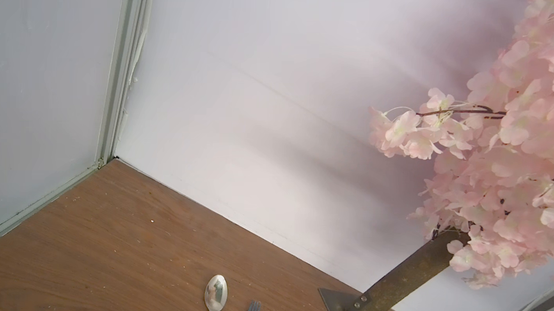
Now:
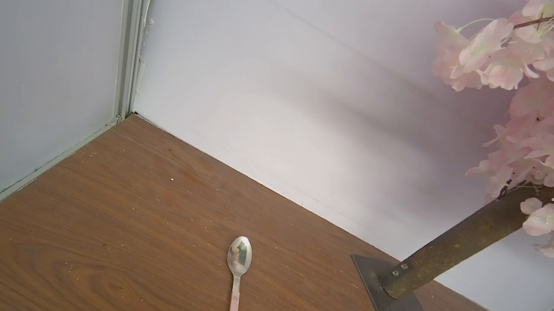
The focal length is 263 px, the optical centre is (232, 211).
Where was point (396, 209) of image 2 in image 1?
[355, 246]
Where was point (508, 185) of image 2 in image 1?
[438, 229]
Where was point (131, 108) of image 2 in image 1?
[113, 153]
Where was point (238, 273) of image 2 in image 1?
[214, 310]
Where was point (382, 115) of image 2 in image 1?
[338, 166]
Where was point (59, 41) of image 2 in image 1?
[53, 99]
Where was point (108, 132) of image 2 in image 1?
[90, 176]
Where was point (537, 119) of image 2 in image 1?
[453, 176]
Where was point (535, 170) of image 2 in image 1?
[454, 218]
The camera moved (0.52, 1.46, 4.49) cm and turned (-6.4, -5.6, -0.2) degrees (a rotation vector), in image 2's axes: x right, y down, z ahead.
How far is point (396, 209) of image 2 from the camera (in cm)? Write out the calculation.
Match in image 1: (355, 246)
Lens distortion: small
With the camera's turn undone = (355, 246) rotated by (6.4, 5.6, 0.2) degrees = (387, 218)
Shift in x = 387 - 396 = -9 px, too small to triangulate
Depth by eye: about 62.1 cm
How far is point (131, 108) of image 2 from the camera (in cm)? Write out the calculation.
Match in image 1: (113, 153)
Lens distortion: small, but non-square pixels can throw off triangulation
Depth by eye: about 62.8 cm
